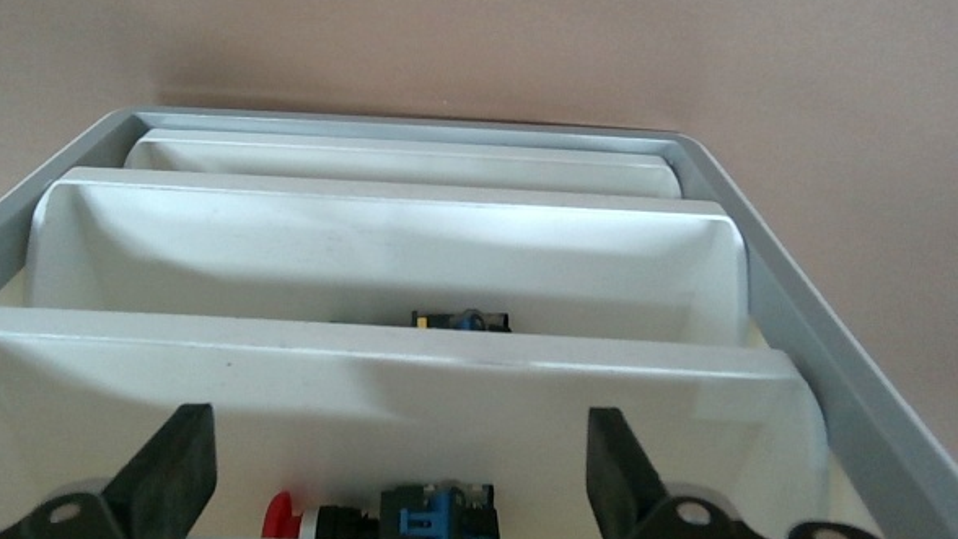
Aligning with the red cap at [279, 518]. Lateral correction? Vertical correction? Measure in centimeters.

left by 4.5, then down by 4.9

Moving forward 2 centimetres along where it's aimed, does the hand stay short of the red cap at [279, 518]?

yes

Is the pointing axis of your fingers within 3.3 centimetres of the beige drawer at [390, 368]?

yes

How much more must the gripper move forward for its fingers to be level with the beige drawer at [390, 368]? Measure in centimeters. Just the number.

1.8

